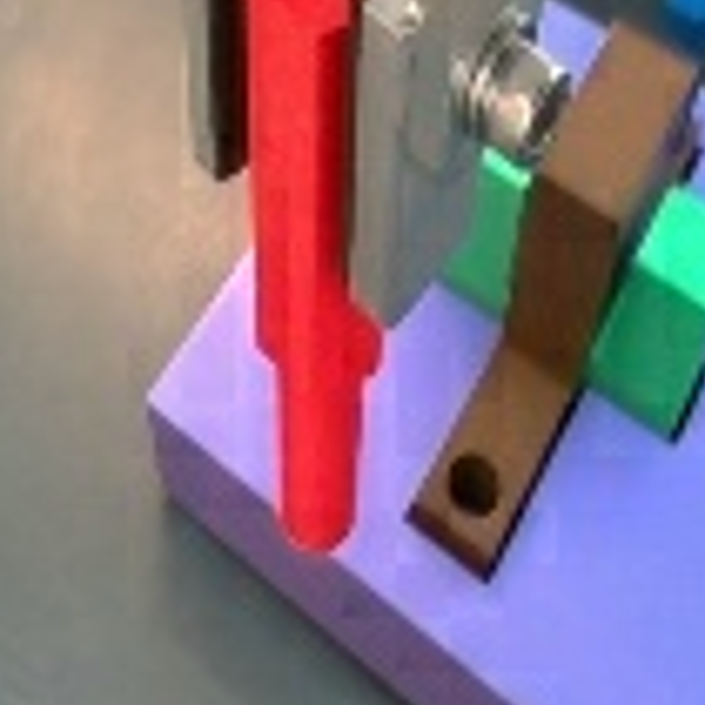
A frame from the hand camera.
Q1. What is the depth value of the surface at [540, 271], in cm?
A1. 35.4cm.

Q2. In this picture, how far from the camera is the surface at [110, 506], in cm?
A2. 42.1cm.

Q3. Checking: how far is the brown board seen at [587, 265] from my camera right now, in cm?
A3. 34.1cm.

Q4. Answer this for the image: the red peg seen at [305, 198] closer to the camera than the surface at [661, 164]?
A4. Yes.

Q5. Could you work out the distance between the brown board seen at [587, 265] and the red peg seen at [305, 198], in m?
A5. 0.218m.

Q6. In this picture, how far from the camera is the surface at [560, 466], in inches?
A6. 14.8in.

